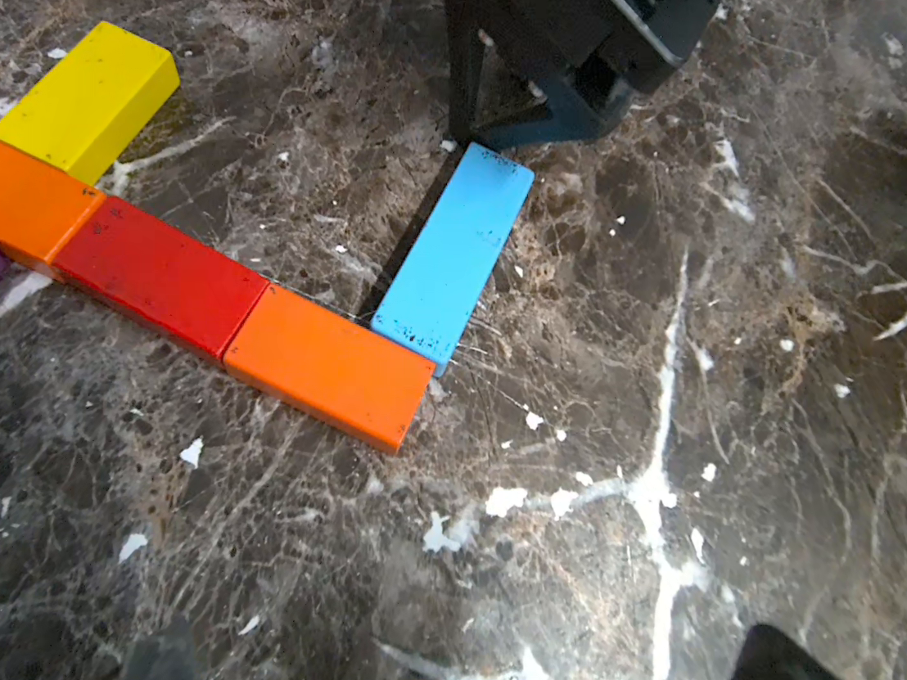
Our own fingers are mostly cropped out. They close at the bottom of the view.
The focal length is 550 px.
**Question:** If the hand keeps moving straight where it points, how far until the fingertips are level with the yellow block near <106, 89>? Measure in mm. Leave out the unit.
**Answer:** 152

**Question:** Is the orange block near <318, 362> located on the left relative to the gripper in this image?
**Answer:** yes

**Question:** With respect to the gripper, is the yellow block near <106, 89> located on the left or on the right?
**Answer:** left

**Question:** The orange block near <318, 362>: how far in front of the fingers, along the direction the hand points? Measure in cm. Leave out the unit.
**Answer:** 9.0

